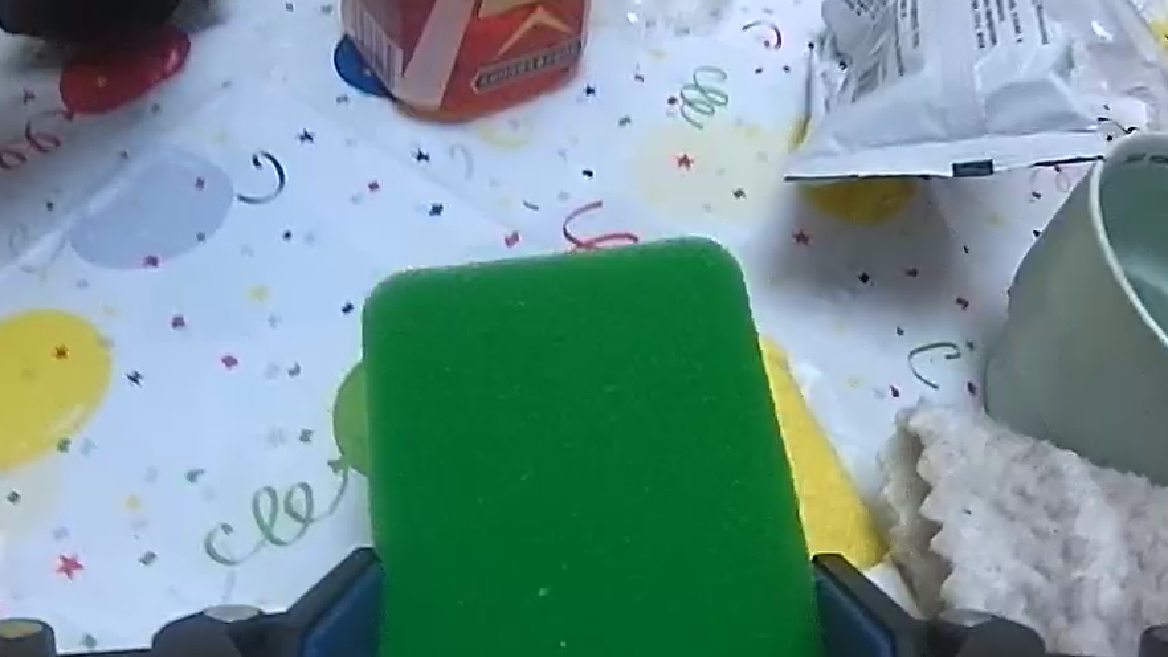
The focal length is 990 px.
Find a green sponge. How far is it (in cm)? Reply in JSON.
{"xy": [587, 513], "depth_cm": 14.0}
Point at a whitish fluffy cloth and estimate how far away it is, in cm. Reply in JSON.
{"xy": [1130, 553], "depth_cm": 16.5}
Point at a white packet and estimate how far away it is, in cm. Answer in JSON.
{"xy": [984, 62], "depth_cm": 22.2}
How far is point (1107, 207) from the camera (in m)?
0.228
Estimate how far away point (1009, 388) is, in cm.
23.1
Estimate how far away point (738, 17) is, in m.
0.333
